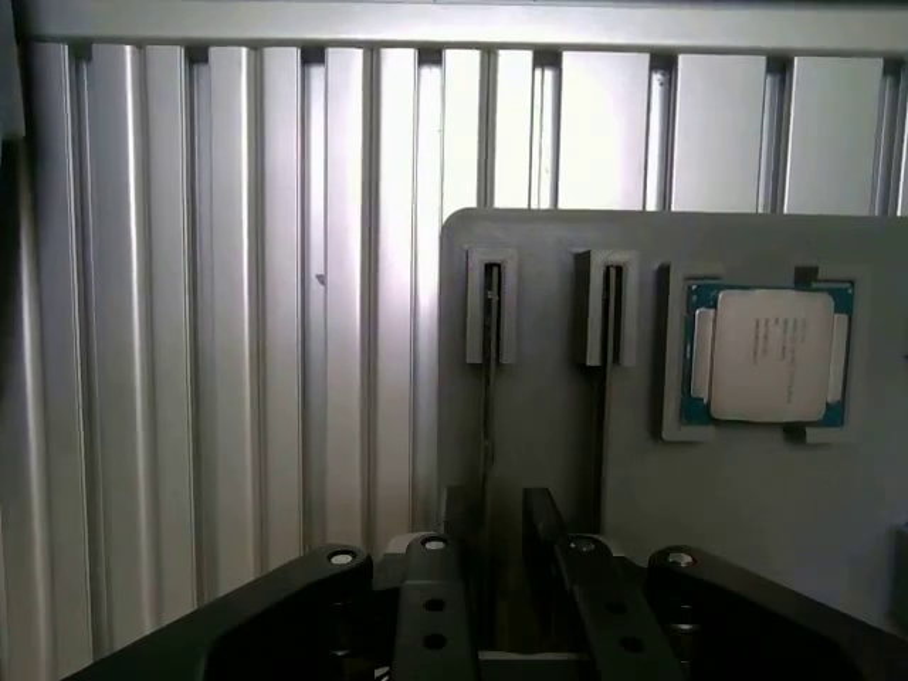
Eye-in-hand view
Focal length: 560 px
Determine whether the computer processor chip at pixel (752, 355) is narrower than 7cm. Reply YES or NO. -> YES.
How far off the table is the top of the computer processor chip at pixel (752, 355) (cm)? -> Approx. 2.3cm.
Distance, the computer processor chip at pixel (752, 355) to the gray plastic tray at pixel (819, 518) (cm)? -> Approx. 6.9cm.
